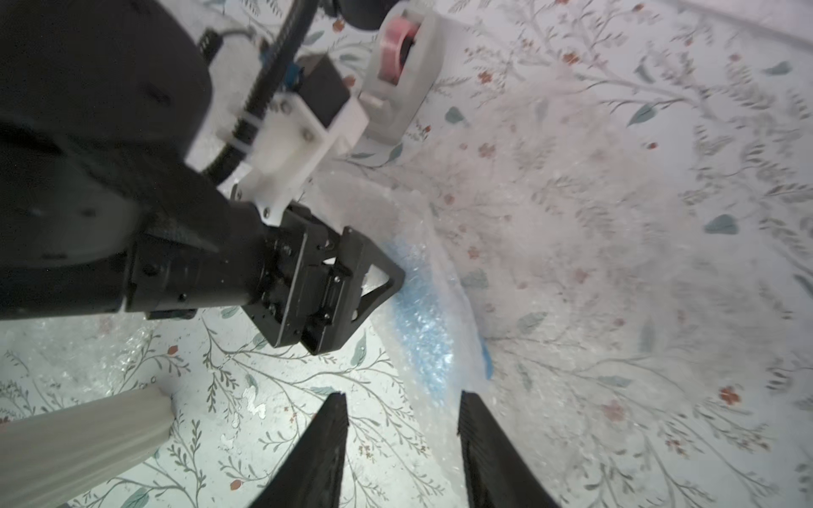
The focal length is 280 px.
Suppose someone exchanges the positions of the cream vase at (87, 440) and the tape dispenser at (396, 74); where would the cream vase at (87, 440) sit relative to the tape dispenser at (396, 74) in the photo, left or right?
Right.
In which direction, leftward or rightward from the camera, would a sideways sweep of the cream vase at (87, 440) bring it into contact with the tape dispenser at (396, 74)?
Rightward.
